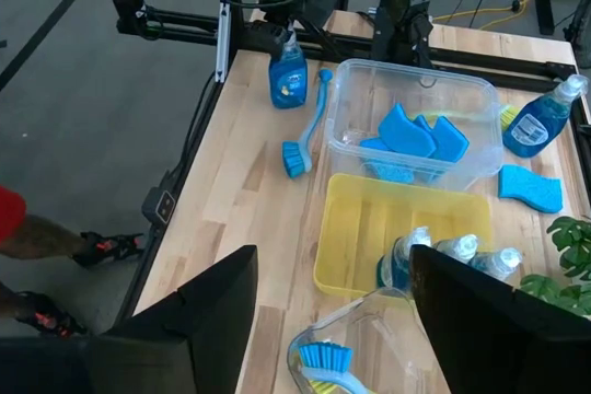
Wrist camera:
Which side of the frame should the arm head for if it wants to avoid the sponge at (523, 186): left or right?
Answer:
Left
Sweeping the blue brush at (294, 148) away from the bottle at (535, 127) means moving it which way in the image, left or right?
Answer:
Left
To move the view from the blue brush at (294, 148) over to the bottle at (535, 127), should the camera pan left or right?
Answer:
Right
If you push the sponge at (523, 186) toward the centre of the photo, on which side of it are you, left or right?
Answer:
Right
